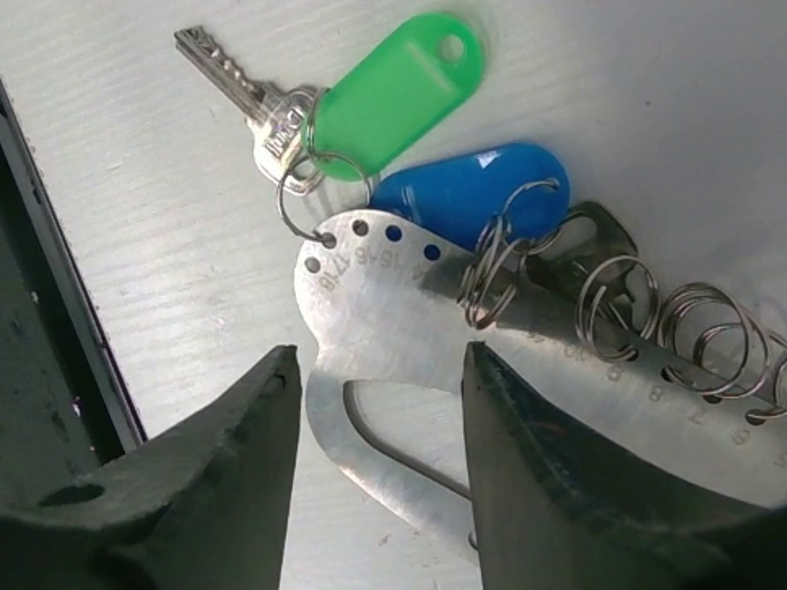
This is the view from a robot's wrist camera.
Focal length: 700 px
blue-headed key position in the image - [464, 186]
